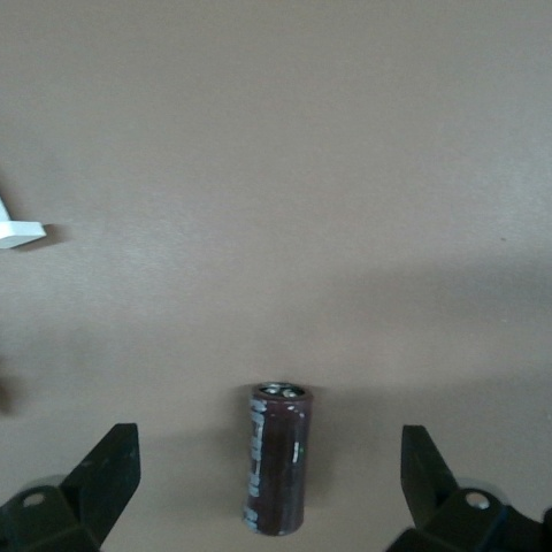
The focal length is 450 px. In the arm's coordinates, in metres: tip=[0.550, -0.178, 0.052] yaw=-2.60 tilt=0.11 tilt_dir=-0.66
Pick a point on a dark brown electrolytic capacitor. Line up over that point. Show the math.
Dark brown electrolytic capacitor: pixel (280, 405)
Spot straight below the gripper: (277, 424)
Error right in the image ≈ 0.001 m
Error up in the image ≈ 0.008 m
Image right, in the arm's axes = (cos(yaw), sin(yaw)) = (cos(-2.60), sin(-2.60)) = (-0.857, -0.516)
Image up, in the arm's axes = (-sin(yaw), cos(yaw)) = (0.516, -0.857)
Move = error right × image right + error up × image up = 0.001 × (-0.857, -0.516) + 0.008 × (0.516, -0.857) = (0.003, -0.007) m
New position = tip + move = (0.550, -0.178) + (0.003, -0.007) = (0.553, -0.185) m
Distance to move = √(0.003² + (-0.007)²) = 0.008 m
Already lined up (within 0.02 m)? 0.008 < 0.02, so yes
